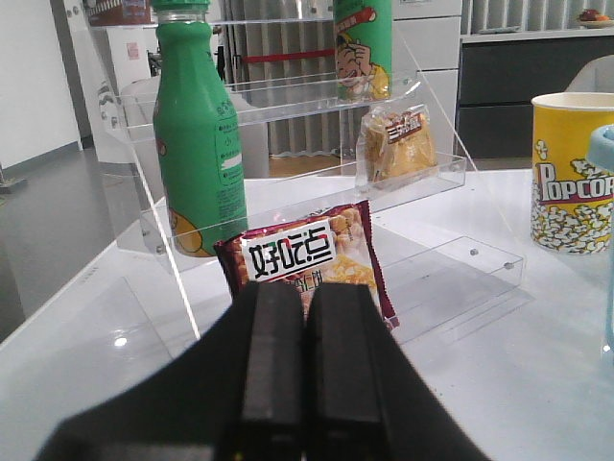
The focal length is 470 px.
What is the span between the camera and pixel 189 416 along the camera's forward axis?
6.5cm

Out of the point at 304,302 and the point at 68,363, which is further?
the point at 68,363

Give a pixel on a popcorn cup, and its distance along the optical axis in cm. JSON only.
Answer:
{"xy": [571, 173], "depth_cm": 53.3}

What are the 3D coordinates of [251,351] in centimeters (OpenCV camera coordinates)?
(-1.0, 2.6, 8.4)

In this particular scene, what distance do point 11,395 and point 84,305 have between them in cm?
13.8

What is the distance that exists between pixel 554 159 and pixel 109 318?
20.53 inches

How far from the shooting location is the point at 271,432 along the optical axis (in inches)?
2.77

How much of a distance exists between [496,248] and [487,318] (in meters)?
0.16

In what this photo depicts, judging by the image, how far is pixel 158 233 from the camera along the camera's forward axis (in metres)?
0.36

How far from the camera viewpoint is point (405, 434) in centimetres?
6.7

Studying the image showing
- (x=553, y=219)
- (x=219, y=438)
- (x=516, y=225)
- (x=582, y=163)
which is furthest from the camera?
(x=516, y=225)

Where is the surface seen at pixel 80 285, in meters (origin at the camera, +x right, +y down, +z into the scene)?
(-0.274, 0.092, 0.570)

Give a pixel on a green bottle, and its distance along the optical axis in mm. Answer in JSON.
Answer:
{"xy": [197, 144], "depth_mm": 357}

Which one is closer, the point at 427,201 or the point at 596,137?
the point at 596,137

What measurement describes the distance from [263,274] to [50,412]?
0.667 ft

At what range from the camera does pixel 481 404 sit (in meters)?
0.36

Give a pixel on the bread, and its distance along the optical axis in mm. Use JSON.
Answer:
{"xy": [398, 144], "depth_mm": 485}

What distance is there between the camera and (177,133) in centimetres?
35.5

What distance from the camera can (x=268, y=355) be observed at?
8.4 cm

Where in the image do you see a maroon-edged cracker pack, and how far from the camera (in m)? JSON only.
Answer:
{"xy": [307, 264], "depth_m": 0.377}

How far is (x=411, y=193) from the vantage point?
49.7cm
